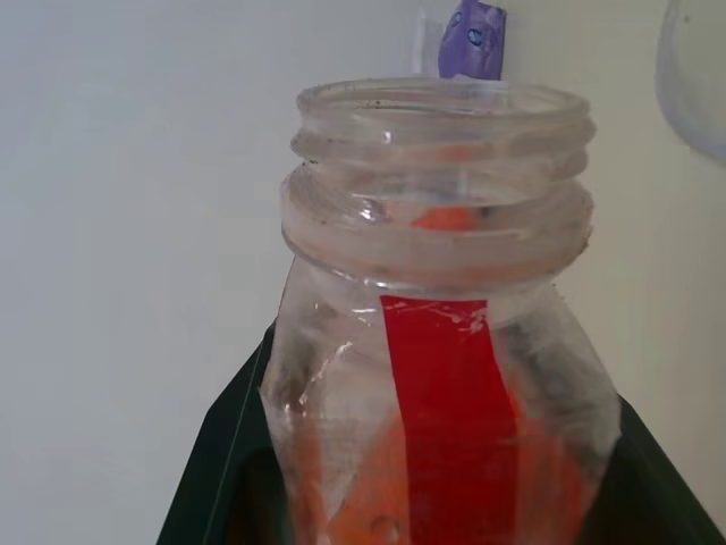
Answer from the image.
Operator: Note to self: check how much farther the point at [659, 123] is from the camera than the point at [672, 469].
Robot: Approximately 0.214 m.
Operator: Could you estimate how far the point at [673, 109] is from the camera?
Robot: I'd estimate 0.272 m.
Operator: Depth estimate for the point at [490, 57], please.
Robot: About 0.545 m from the camera.
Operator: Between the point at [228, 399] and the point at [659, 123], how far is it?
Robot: Around 0.316 m.
